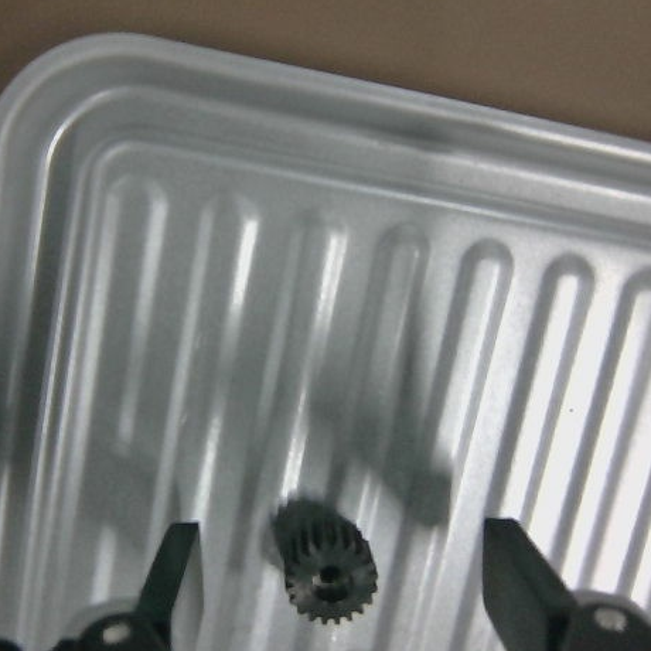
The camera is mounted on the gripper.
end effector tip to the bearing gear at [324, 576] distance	0.010 m
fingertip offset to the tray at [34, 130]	Left by 0.065 m, up by 0.098 m, back by 0.014 m
